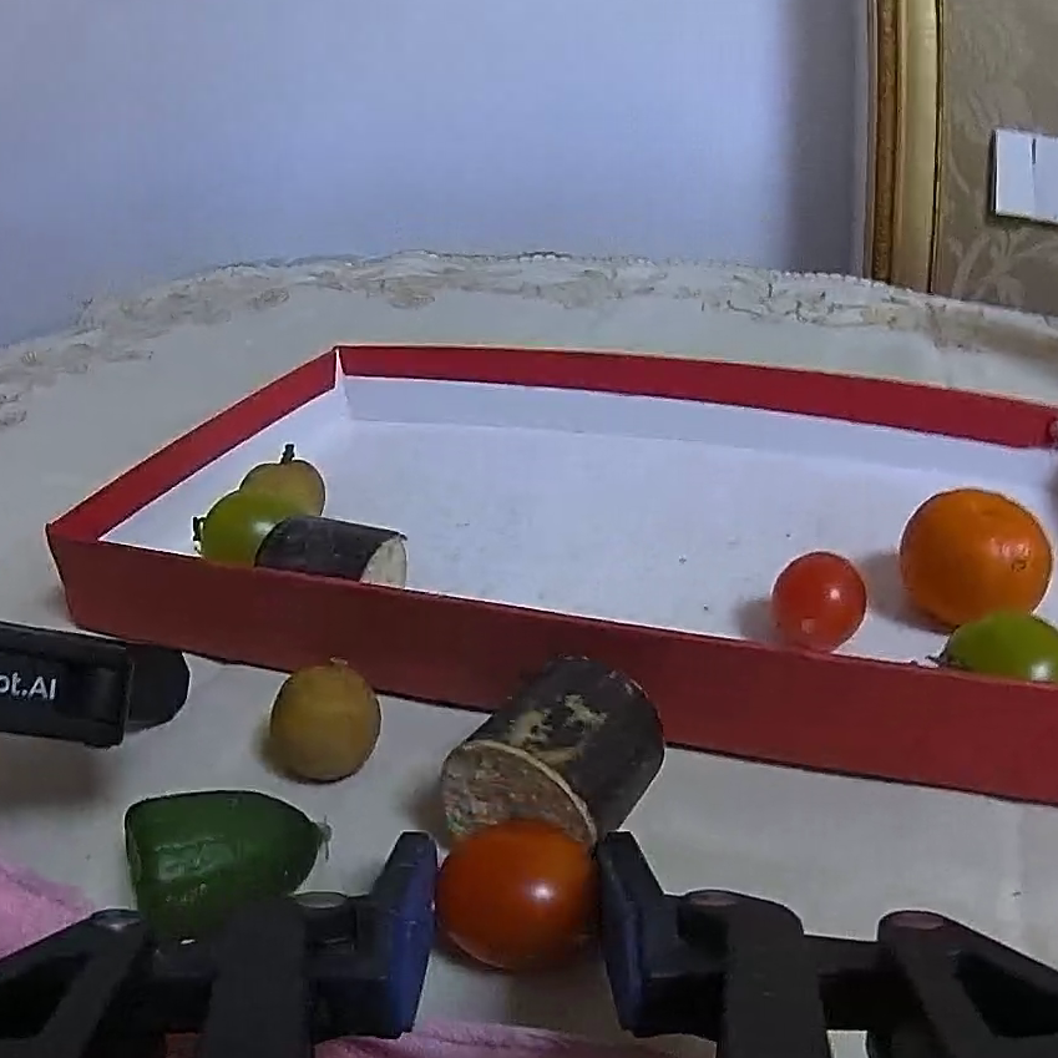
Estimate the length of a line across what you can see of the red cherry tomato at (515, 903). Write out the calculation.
Physical span: about 2.4 cm
Edge pixels: (515, 821), (515, 972)
Span in pixels = 972 - 821 = 151 px
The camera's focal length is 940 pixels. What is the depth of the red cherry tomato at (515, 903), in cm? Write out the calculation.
Depth = focal length * physical span / span in pixels = 940 * 2.4 / 151 = 14.9 cm
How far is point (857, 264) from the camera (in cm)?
89.8
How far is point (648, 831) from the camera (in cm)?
19.1
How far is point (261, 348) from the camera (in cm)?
54.4
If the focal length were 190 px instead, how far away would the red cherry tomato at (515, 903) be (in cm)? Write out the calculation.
Depth = focal length * physical span / span in pixels = 190 * 2.4 / 151 = 3.0 cm
